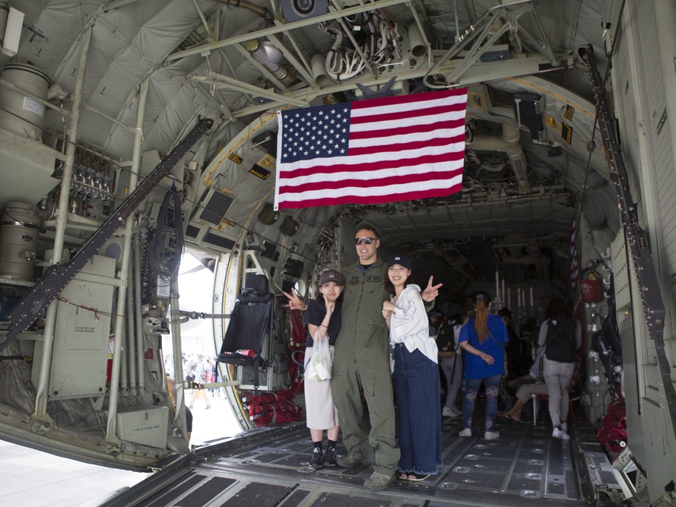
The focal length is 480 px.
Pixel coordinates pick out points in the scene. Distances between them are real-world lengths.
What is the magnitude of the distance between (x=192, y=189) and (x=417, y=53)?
3.20m

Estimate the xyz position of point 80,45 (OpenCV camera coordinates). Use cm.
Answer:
(-249, -201, 464)

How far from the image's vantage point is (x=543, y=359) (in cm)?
612

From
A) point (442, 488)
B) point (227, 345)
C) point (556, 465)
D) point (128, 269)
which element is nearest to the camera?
point (442, 488)

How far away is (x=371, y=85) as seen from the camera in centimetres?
568

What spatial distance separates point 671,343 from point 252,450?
3623mm

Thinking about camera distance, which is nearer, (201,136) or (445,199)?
(201,136)

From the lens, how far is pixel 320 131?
5710mm

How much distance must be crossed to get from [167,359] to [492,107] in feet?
37.7

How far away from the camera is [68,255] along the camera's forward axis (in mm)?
4728

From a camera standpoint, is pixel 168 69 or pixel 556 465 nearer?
pixel 556 465

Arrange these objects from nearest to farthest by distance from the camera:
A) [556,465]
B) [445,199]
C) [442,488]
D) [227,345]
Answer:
[442,488]
[556,465]
[227,345]
[445,199]

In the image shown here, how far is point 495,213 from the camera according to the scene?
375 inches

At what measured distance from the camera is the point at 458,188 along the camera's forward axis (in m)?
5.04

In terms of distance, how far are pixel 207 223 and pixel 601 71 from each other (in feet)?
15.9

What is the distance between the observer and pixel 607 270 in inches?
261

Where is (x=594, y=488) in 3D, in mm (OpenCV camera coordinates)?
(1650, 1512, 3107)

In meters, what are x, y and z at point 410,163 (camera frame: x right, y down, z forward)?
(0.81, -1.00, 5.32)

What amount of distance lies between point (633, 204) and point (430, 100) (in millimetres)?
2885

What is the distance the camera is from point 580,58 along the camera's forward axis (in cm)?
444

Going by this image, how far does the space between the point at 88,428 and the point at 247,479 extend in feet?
6.26

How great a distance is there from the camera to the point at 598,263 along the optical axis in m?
6.81

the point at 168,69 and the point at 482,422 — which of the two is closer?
the point at 168,69
